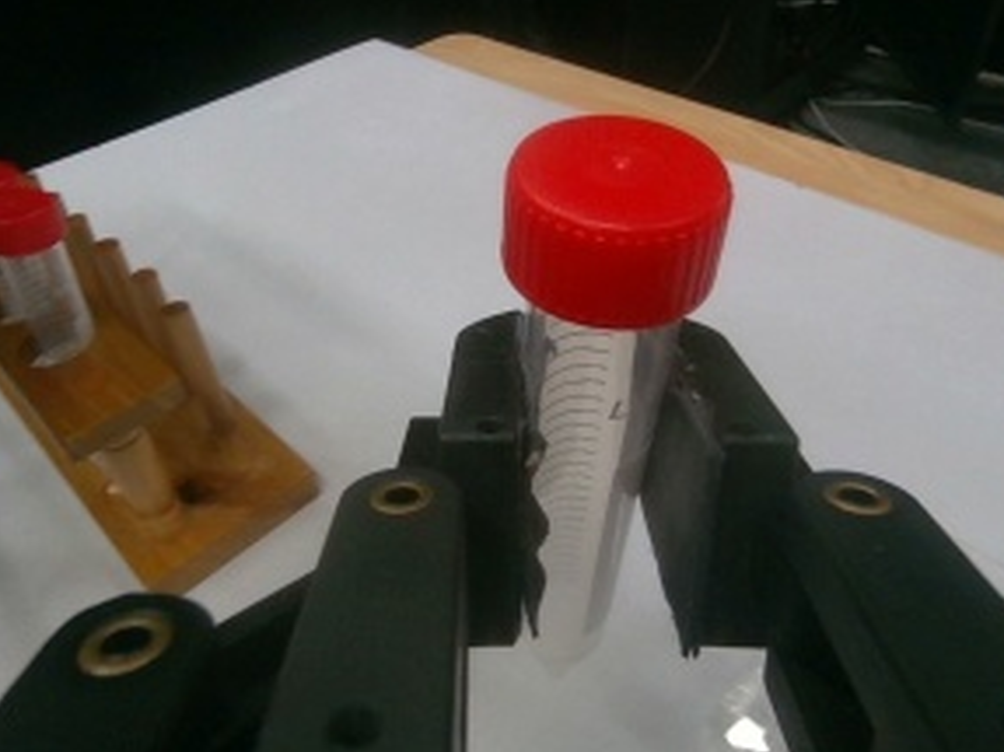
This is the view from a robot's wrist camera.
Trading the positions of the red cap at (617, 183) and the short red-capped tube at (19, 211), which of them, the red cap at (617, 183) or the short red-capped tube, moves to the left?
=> The red cap.
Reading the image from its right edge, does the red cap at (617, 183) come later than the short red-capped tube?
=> No.
